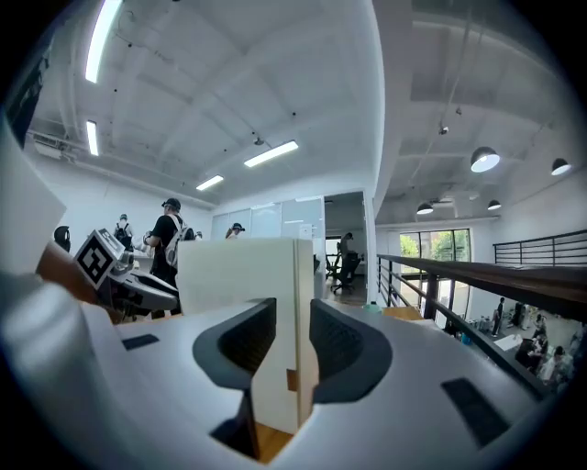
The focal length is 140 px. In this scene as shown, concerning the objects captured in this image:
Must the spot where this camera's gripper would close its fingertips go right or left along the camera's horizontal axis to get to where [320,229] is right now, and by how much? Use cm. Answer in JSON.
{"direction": "right", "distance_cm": 61.2}

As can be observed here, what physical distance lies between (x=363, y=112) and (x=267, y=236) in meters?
3.56

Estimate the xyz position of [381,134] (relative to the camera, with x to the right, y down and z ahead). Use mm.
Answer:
(937, -1045, 1146)

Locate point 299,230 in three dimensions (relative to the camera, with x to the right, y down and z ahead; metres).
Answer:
(0.142, -0.031, 3.246)

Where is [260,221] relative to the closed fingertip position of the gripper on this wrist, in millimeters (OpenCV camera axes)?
(-906, -348, 3700)

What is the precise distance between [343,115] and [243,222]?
3.78m

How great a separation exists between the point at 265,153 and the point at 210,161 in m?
2.54

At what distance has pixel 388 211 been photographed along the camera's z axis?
4.80 m

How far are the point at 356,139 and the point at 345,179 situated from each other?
1026mm

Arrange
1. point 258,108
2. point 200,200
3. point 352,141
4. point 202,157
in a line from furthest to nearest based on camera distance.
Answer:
point 200,200
point 202,157
point 352,141
point 258,108

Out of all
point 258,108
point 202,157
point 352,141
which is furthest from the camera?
point 202,157

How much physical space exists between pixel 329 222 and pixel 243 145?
166.25 inches

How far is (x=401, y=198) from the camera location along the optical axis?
4551mm

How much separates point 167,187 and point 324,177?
4.83m

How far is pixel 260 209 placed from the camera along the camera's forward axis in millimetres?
3875

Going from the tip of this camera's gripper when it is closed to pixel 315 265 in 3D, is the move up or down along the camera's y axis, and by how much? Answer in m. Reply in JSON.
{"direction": "down", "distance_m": 0.622}

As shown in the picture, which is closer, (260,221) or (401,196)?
(260,221)

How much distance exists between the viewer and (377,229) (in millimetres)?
5102

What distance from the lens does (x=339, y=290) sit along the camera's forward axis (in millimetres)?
3607

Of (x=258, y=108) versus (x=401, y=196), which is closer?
(x=258, y=108)

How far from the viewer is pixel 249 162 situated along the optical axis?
8.458 ft

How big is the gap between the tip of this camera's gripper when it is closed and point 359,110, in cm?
325.4

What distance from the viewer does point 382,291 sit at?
245.7 centimetres

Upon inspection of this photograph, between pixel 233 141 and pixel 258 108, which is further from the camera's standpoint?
pixel 233 141

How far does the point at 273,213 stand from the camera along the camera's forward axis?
3646mm

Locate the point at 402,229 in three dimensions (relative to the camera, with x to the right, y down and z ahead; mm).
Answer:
(4377, -90, 4717)

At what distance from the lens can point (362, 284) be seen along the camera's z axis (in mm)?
3959
